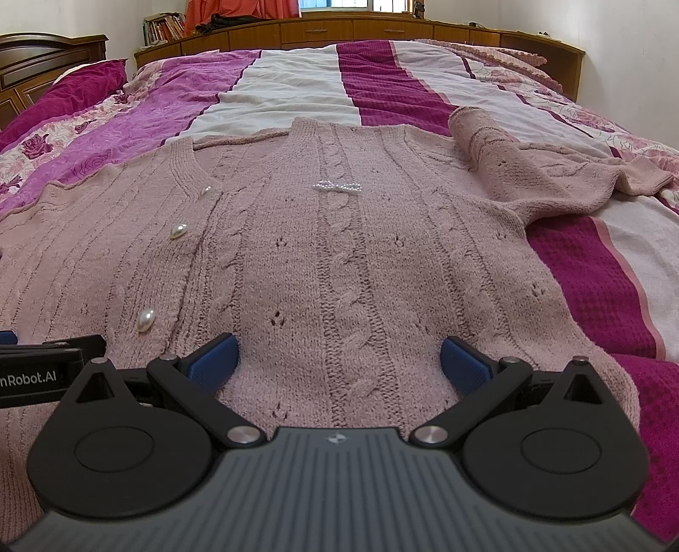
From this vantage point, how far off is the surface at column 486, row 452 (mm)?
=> About 47 millimeters.
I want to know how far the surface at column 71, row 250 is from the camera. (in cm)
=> It's roughly 19.4 centimeters from the lens.
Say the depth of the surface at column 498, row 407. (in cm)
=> It's roughly 6.4 centimeters from the lens.
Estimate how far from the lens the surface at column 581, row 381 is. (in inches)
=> Close to 2.6 inches.
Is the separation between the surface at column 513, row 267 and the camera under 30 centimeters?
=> yes
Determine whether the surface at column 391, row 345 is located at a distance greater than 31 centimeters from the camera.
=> no
